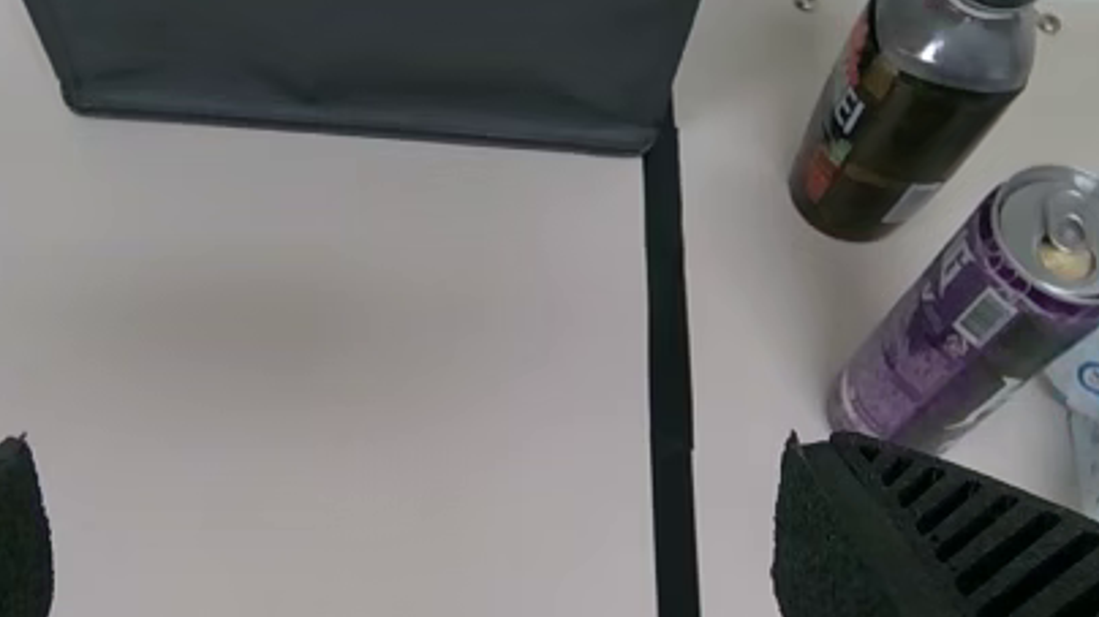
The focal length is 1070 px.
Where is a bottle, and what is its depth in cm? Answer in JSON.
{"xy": [923, 88], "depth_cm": 42.9}
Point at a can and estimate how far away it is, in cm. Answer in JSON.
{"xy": [991, 303], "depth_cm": 36.1}
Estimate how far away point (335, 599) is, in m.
0.44
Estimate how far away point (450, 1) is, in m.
0.47
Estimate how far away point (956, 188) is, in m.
0.55
